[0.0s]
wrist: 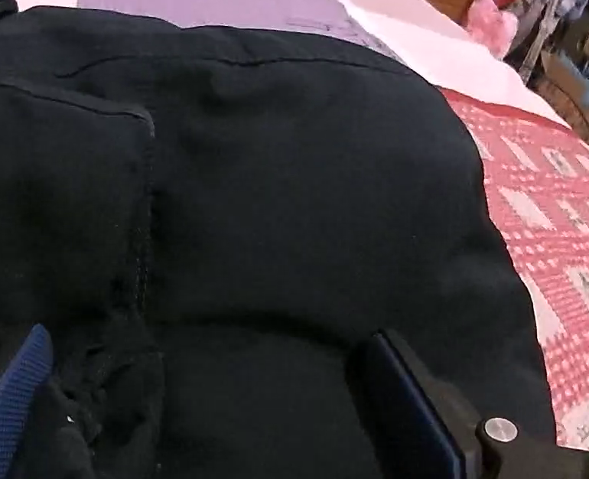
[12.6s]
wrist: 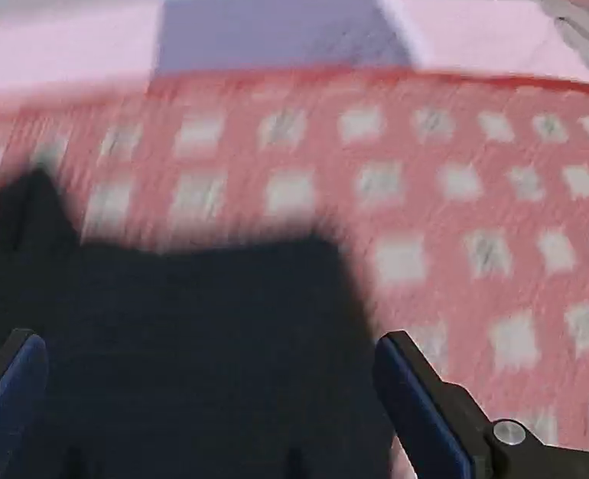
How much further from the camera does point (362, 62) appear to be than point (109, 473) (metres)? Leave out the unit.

0.277

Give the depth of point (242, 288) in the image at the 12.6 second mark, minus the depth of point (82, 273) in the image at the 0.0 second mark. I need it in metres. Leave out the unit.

0.229

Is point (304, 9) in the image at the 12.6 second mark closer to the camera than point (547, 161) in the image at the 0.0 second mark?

no

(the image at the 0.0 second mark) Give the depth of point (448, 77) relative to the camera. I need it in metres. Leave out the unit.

0.487

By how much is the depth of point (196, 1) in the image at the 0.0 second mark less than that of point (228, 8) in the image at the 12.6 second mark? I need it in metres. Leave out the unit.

0.195

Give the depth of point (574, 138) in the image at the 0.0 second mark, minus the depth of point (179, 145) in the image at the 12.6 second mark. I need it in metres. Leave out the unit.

0.099

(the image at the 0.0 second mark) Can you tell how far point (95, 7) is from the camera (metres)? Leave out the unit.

0.333

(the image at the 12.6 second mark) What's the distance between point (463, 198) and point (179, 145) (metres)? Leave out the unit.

0.279

